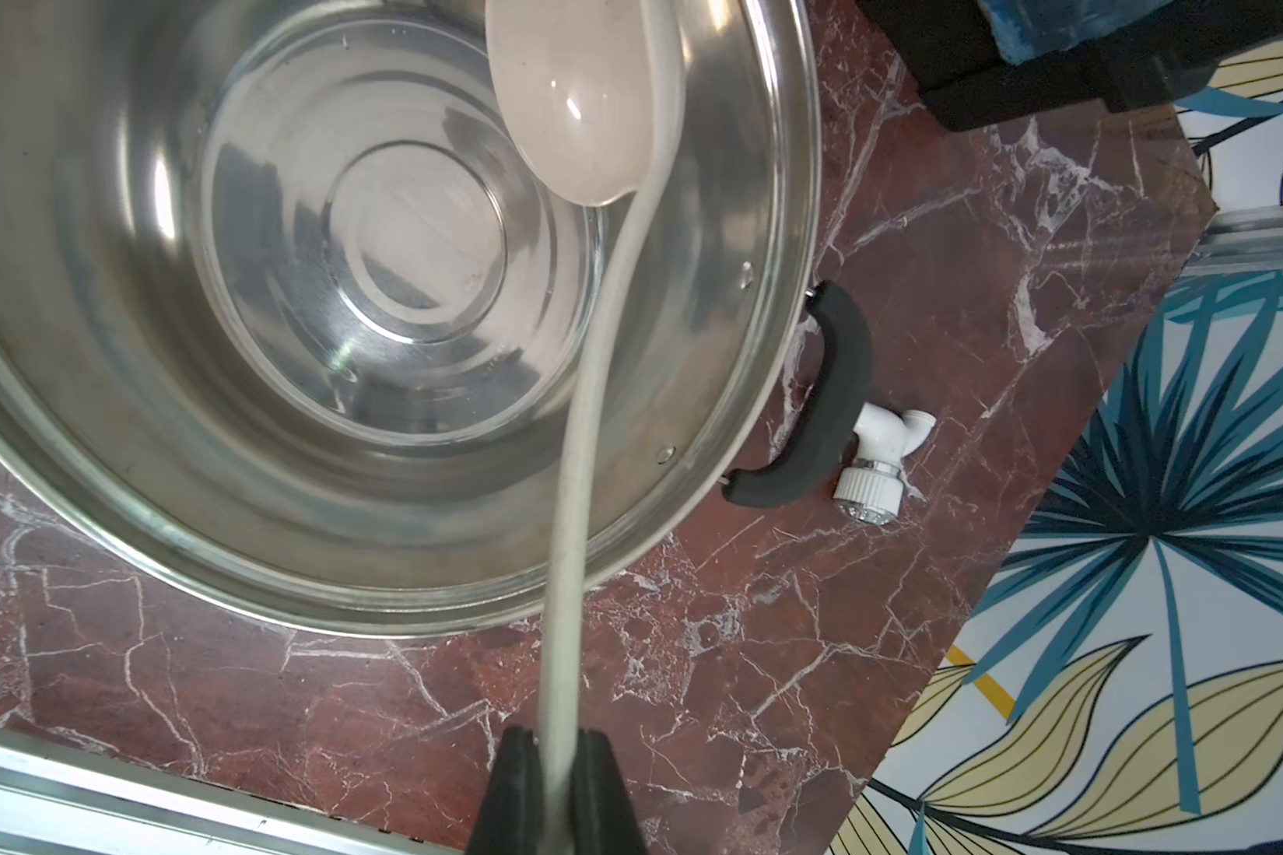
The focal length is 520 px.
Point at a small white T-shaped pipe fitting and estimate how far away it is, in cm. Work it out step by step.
Position in the image: (890, 436)
Edge pixels: (856, 518), (898, 415)
Span in the image = sqrt((898 - 856)^2 + (518 - 415)^2) = 111 px
Actual span: about 7.2 cm
Depth = focal length * actual span / span in the image = 520 * 7.2 / 111 = 33.7 cm
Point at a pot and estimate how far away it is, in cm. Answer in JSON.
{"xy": [231, 270], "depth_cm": 23.4}
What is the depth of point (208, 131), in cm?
22.0
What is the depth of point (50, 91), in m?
0.156
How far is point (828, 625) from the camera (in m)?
0.405
